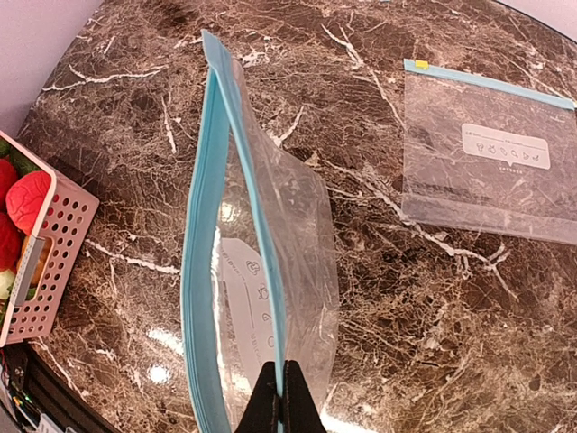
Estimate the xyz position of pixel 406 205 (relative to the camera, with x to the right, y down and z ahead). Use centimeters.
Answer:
(11.2, -1.0, 25.9)

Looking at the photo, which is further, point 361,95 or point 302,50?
point 302,50

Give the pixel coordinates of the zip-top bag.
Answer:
(297, 244)

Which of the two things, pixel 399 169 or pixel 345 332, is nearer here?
pixel 345 332

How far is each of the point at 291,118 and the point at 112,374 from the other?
0.338 meters

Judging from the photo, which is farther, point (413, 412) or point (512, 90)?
point (512, 90)

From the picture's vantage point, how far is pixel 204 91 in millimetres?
328

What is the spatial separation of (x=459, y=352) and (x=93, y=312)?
379 mm

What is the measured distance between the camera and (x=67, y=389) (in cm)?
28.2

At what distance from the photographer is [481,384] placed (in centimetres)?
21.3

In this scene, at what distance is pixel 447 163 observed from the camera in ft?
0.862

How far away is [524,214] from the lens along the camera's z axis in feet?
0.779

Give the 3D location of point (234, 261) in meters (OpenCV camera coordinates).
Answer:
(-0.041, 0.040, 0.277)

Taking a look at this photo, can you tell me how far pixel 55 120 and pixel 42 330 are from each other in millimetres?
310

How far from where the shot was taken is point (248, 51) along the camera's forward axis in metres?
0.330

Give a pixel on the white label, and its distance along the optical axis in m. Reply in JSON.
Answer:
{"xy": [243, 298], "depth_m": 0.269}

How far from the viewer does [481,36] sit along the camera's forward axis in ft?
0.930

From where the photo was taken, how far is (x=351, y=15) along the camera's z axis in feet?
1.044

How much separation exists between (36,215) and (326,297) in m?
0.289
